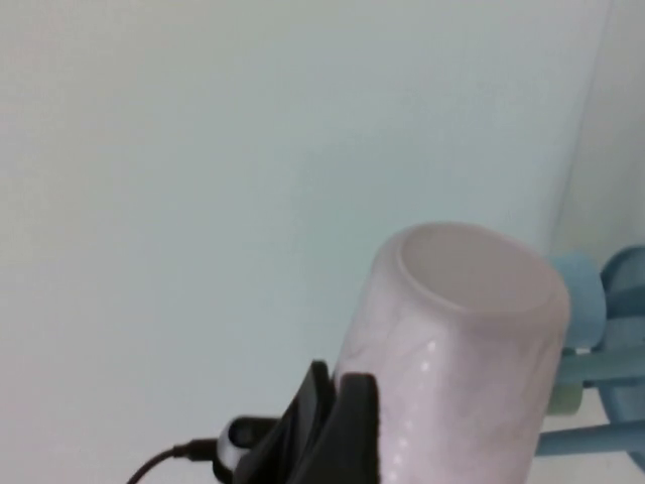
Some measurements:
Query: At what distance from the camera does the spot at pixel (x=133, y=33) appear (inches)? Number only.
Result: 16.5
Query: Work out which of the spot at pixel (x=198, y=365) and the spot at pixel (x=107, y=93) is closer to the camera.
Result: spot at pixel (x=107, y=93)
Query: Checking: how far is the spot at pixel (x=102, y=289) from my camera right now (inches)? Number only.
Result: 18.4
